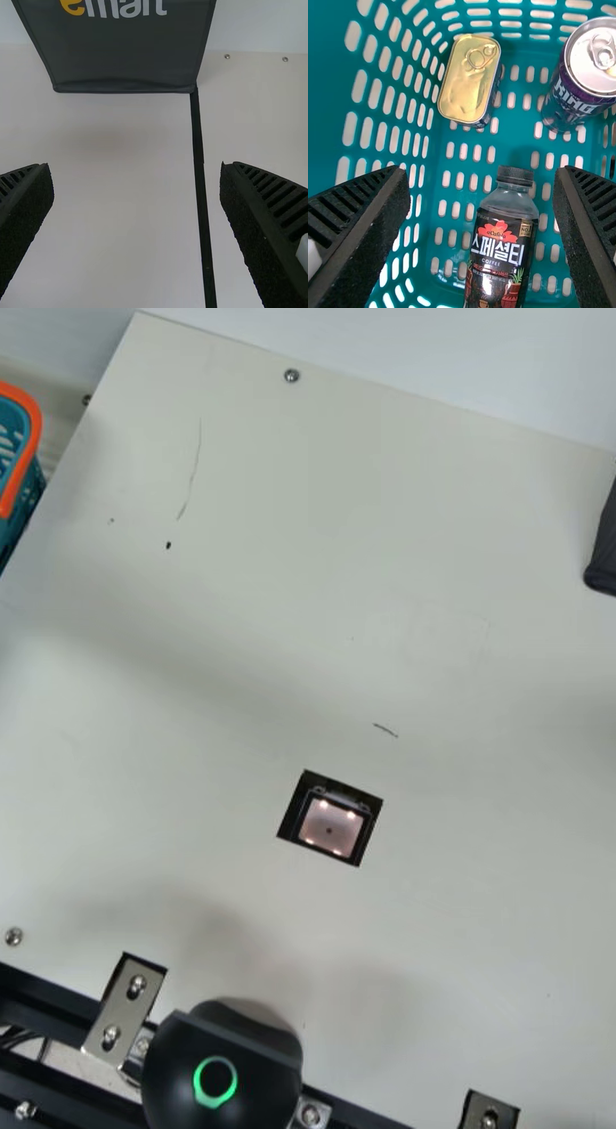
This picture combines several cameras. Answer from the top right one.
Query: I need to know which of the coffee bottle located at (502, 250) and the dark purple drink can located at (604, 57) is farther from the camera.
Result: coffee bottle
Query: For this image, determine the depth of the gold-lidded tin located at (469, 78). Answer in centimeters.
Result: 28.0
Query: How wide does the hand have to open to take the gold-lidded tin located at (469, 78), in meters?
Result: 0.056
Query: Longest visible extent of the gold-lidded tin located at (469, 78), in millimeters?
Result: 105
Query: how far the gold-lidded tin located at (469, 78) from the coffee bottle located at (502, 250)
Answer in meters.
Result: 0.185
